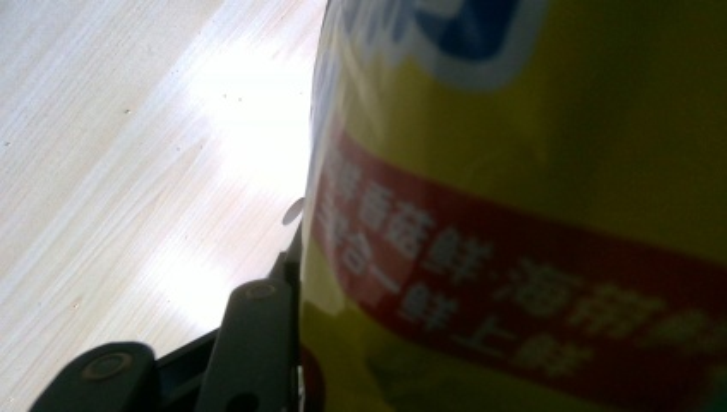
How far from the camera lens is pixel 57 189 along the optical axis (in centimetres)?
20.1

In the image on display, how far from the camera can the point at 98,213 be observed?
22.4 cm

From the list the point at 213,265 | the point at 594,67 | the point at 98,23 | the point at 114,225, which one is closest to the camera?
the point at 594,67

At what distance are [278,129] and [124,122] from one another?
0.372 feet

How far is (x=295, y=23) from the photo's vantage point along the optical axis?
0.259 meters

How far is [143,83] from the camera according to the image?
20.3cm

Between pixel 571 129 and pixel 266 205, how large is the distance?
0.318 meters

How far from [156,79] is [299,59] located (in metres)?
0.103

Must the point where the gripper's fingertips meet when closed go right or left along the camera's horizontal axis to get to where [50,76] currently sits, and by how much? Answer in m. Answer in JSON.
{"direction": "left", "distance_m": 0.151}

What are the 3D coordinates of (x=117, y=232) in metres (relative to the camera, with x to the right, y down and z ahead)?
(-0.159, 0.017, 0.240)

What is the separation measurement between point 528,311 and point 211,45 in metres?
0.233

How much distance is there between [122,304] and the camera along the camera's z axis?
27.4 centimetres

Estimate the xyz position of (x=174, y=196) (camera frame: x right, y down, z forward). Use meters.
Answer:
(-0.131, -0.006, 0.257)

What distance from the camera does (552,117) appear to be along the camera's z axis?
0.045 meters

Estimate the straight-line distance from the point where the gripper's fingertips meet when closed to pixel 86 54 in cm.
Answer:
17.1

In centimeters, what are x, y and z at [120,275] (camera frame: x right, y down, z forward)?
(-17.0, 4.9, 25.9)

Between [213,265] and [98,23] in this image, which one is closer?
[98,23]

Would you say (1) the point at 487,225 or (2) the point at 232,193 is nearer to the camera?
(1) the point at 487,225

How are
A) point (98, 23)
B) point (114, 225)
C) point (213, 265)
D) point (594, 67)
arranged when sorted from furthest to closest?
point (213, 265) > point (114, 225) > point (98, 23) > point (594, 67)

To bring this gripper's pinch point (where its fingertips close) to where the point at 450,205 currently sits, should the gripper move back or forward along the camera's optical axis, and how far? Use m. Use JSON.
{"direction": "back", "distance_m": 0.061}

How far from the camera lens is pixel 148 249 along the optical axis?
265 millimetres

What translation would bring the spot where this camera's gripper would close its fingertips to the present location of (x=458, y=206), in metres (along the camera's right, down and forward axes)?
(0.004, -0.006, -0.062)

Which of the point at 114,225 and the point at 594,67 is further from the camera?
the point at 114,225

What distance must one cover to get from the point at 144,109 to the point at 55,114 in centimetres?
4.2

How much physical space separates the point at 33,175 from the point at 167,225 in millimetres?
87

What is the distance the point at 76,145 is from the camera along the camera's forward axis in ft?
0.641

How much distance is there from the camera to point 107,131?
0.665ft
